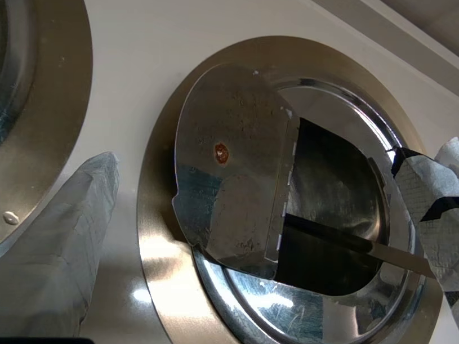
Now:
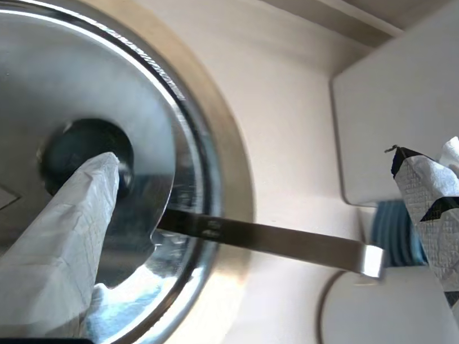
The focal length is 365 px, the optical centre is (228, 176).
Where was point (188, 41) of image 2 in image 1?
[415, 126]
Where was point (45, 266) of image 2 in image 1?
on the gripper
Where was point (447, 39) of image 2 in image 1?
out of view
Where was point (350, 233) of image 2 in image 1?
out of view
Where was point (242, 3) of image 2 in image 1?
[451, 101]
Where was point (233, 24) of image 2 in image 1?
[444, 117]
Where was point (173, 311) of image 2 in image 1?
[389, 334]
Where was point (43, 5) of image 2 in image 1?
[343, 89]
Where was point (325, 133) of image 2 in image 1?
out of view
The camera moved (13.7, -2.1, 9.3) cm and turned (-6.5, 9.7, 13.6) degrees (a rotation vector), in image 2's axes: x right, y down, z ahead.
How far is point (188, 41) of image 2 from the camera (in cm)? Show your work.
Match in image 1: (415, 126)
Lens distortion: small
With the camera's turn undone = (415, 126) rotated by (6.5, -9.7, -13.6) degrees = (326, 54)
Shift in x = 326 - 188 = 138 px
Pixels from centre = 326 - 228 = 98 px
Depth = (focal length × move right - pixels from centre × move ahead) / shift = (365 × 13.7 - 98 × 9.3) / 138 = (5000.5 - 911.4) / 138 = 4089.1 / 138 = 29.6 cm
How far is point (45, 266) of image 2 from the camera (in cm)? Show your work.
Match in image 1: it moves with the camera, so can't triangulate
Depth by eye ≈ 7.3 cm
